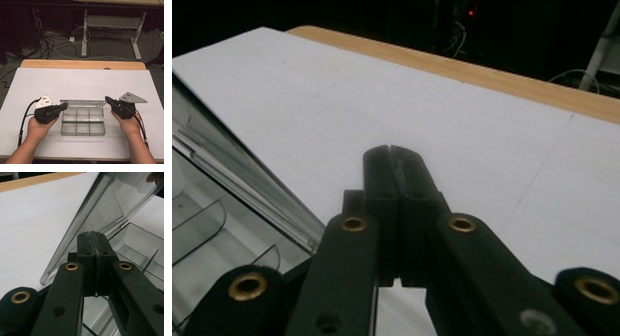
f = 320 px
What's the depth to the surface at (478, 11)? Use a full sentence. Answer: Along the camera's viewing axis, the surface at (478, 11) is 65.6 inches out.
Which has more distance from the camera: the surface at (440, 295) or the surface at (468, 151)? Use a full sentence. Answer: Of the surface at (468, 151) and the surface at (440, 295), the more distant from the viewpoint is the surface at (468, 151).
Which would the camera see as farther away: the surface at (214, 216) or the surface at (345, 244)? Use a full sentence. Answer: Of the surface at (214, 216) and the surface at (345, 244), the more remote from the camera is the surface at (214, 216).
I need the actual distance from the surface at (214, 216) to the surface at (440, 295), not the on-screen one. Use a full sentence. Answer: The straight-line distance between the surface at (214, 216) and the surface at (440, 295) is 8.1 inches.
